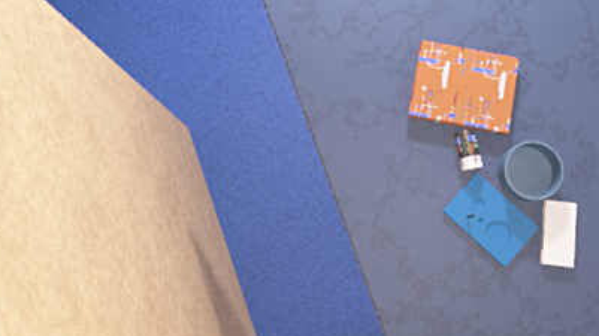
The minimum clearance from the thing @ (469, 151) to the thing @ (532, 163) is 2.8cm.
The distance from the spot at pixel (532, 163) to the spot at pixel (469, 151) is 11.3cm.
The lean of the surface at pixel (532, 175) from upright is 90 degrees.
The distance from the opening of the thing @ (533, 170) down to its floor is 4.2cm.
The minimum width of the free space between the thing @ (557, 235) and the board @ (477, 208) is 0.8cm.
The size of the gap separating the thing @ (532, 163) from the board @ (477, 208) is 0.9cm.
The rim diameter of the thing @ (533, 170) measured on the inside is 8.6cm.
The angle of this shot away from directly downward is 6 degrees.
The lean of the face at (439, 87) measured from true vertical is 90 degrees.
